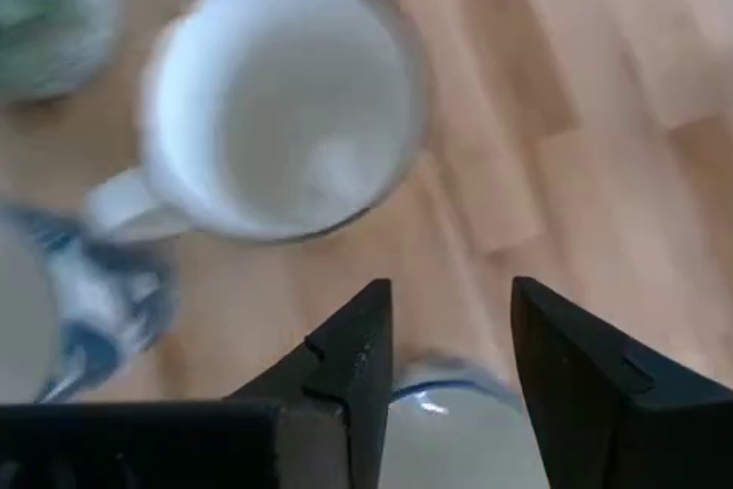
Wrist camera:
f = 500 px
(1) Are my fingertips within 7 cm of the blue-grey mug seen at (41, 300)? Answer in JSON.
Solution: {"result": false}
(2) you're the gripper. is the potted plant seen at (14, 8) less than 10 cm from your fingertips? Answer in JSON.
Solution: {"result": false}
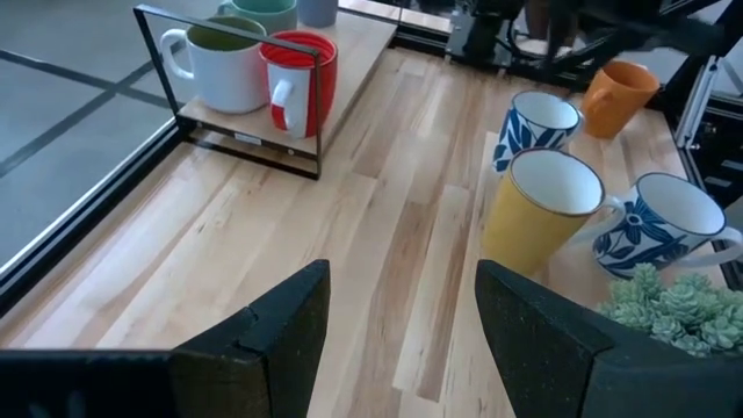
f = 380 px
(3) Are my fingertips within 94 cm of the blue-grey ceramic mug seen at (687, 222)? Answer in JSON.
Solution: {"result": true}
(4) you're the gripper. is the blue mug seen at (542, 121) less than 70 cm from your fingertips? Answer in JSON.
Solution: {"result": true}
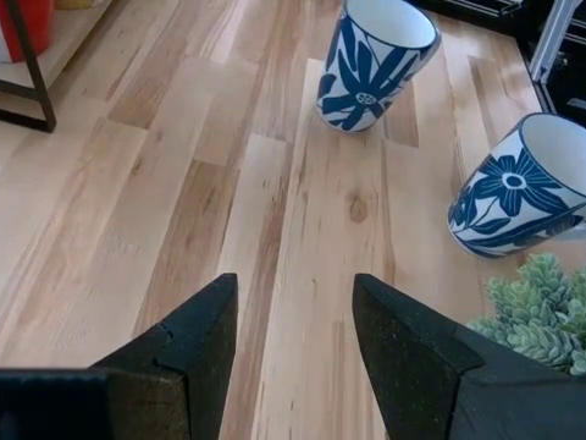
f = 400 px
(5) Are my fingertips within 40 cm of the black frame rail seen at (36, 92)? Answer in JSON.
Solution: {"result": true}
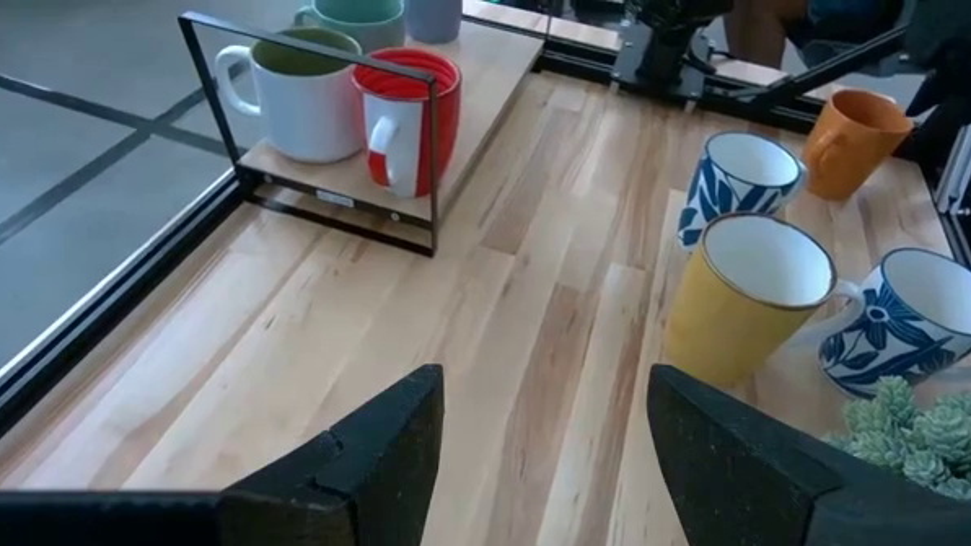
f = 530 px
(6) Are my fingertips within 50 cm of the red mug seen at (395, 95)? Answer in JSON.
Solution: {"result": true}
